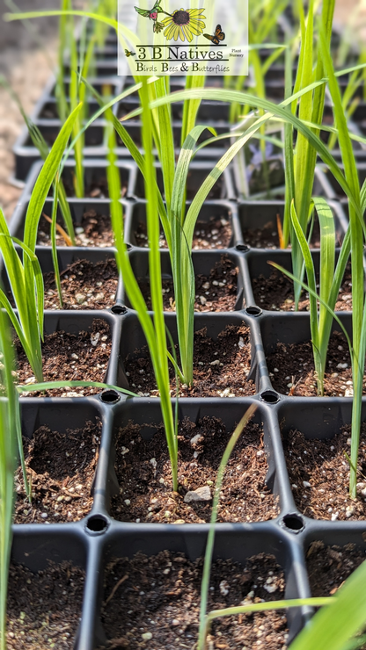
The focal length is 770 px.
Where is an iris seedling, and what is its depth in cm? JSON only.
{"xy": [325, 279], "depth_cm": 29.5}
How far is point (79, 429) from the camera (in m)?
0.290
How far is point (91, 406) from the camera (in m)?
0.287
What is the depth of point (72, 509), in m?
0.266
